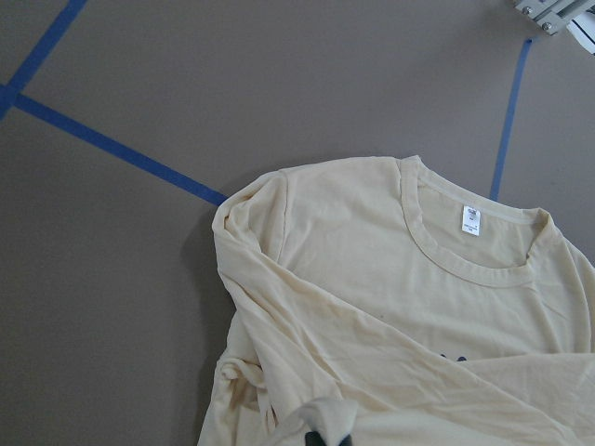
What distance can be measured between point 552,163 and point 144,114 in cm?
42.3

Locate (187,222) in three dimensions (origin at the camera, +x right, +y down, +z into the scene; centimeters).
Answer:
(-8.0, -0.2, 31.2)

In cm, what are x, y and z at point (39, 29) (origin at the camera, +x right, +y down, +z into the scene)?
(-18.2, -13.8, 30.3)

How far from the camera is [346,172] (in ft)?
1.206

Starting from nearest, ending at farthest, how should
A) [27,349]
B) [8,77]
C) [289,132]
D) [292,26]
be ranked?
[27,349], [8,77], [289,132], [292,26]

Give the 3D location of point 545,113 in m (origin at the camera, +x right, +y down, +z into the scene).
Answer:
(0.280, -0.127, 0.488)

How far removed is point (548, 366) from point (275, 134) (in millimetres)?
318

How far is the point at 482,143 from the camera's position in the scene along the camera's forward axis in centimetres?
44.1

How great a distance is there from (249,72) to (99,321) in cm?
22.2

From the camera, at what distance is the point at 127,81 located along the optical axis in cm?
31.8

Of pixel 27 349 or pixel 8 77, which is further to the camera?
pixel 8 77

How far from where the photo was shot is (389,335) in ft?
1.104

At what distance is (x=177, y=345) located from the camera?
29.1cm

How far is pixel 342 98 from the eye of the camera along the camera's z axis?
387mm

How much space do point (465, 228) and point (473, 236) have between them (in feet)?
0.036

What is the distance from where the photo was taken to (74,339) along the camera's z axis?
0.884 feet

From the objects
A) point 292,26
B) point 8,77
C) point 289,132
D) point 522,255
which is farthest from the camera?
point 522,255

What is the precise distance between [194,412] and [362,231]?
18.5 centimetres

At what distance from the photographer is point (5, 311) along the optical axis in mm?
259

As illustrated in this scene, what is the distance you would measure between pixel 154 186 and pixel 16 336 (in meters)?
0.127

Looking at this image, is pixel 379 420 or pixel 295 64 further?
pixel 295 64

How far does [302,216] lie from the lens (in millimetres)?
344

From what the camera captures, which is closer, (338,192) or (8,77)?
(8,77)
